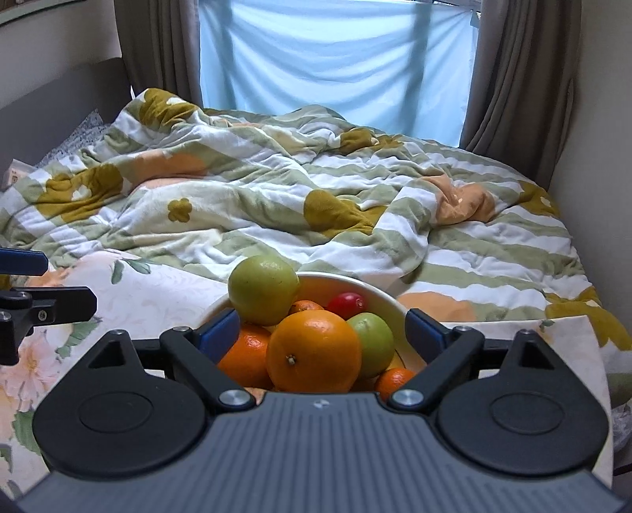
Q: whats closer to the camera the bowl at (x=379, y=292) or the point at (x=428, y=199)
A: The bowl at (x=379, y=292) is nearer.
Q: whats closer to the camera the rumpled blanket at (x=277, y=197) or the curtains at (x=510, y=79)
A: The rumpled blanket is nearer.
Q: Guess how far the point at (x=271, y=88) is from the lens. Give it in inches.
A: The point at (x=271, y=88) sits about 49.3 in away.
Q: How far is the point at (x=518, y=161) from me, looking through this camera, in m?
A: I'd say 1.021 m.
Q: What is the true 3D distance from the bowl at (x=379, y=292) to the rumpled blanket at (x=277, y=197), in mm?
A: Straight line: 448 mm.
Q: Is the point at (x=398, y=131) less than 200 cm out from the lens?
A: Yes
